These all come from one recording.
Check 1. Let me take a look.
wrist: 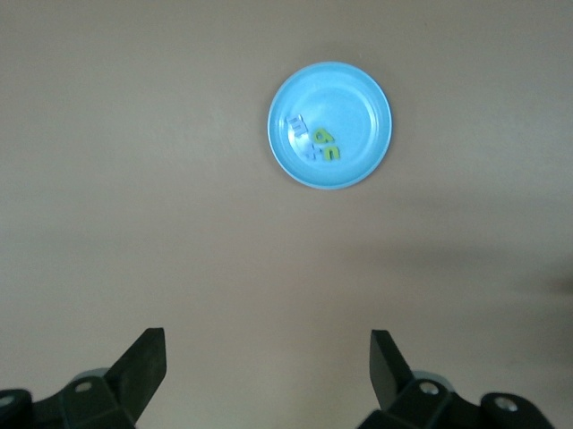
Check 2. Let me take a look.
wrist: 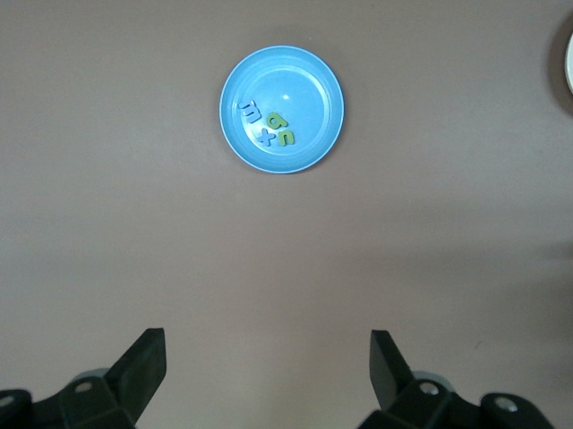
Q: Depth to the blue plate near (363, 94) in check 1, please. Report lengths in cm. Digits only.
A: 56.1
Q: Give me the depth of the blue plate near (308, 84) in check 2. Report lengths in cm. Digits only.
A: 56.2
